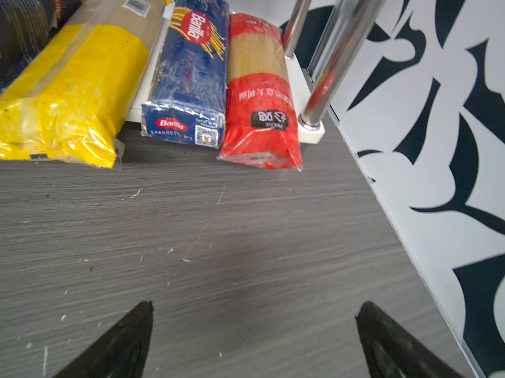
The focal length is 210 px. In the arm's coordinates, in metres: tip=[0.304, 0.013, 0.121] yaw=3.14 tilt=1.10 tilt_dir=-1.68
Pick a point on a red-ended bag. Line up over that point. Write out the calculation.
Red-ended bag: pixel (261, 135)
Going straight down, the gripper lands at: (229, 332)
Offset right in the picture ~ 0.009 m
Offset up in the picture ~ 0.128 m
Picture right, in the arm's axes = (cos(yaw), sin(yaw)) = (cos(3.14), sin(3.14)) = (-1.000, 0.002)
Picture up, in the arm's axes = (-sin(yaw), cos(yaw)) = (-0.002, -1.000)
Move = offset right * picture right + offset up * picture up = 0.009 * (-1.000, 0.002) + 0.128 * (-0.002, -1.000) = (-0.009, -0.128) m
Goal = tip + move = (0.304, 0.013) + (-0.009, -0.128) = (0.295, -0.115) m
Length of the move = sqrt((-0.009)**2 + (-0.128)**2) = 0.128 m
Lined up before moving (within 0.02 m)? 0.128 >= 0.02, so no
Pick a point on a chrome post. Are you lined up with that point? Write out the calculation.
Chrome post: pixel (332, 70)
Going straight down, the gripper lands at: (229, 332)
Offset right in the picture ~ 0.078 m
Offset up in the picture ~ 0.203 m
Picture right, in the arm's axes = (cos(yaw), sin(yaw)) = (cos(3.14), sin(3.14)) = (-1.000, 0.002)
Picture up, in the arm's axes = (-sin(yaw), cos(yaw)) = (-0.002, -1.000)
Move = offset right * picture right + offset up * picture up = 0.078 * (-1.000, 0.002) + 0.203 * (-0.002, -1.000) = (-0.078, -0.203) m
Goal = tip + move = (0.304, 0.013) + (-0.078, -0.203) = (0.226, -0.190) m
Length of the move = sqrt((-0.078)**2 + (-0.203)**2) = 0.217 m
Lined up (within 0.02 m)? 0.217 >= 0.02, so no
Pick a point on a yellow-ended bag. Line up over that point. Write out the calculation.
Yellow-ended bag: pixel (57, 116)
Going straight down, the gripper lands at: (229, 332)
Offset right in the picture ~ -0.137 m
Offset up in the picture ~ 0.113 m
Picture right, in the arm's axes = (cos(yaw), sin(yaw)) = (cos(3.14), sin(3.14)) = (-1.000, 0.002)
Picture up, in the arm's axes = (-sin(yaw), cos(yaw)) = (-0.002, -1.000)
Move = offset right * picture right + offset up * picture up = -0.137 * (-1.000, 0.002) + 0.113 * (-0.002, -1.000) = (0.137, -0.113) m
Goal = tip + move = (0.304, 0.013) + (0.137, -0.113) = (0.441, -0.100) m
Length of the move = sqrt(0.137**2 + (-0.113)**2) = 0.178 m
Lined up before moving (within 0.02 m)? 0.178 >= 0.02, so no
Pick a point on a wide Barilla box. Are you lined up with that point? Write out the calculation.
Wide Barilla box: pixel (183, 109)
Going straight down, the gripper lands at: (229, 332)
Offset right in the picture ~ -0.057 m
Offset up in the picture ~ 0.138 m
Picture right, in the arm's axes = (cos(yaw), sin(yaw)) = (cos(3.14), sin(3.14)) = (-1.000, 0.002)
Picture up, in the arm's axes = (-sin(yaw), cos(yaw)) = (-0.002, -1.000)
Move = offset right * picture right + offset up * picture up = -0.057 * (-1.000, 0.002) + 0.138 * (-0.002, -1.000) = (0.057, -0.138) m
Goal = tip + move = (0.304, 0.013) + (0.057, -0.138) = (0.361, -0.125) m
Length of the move = sqrt(0.057**2 + (-0.138)**2) = 0.149 m
Lined up (within 0.02 m)? 0.149 >= 0.02, so no
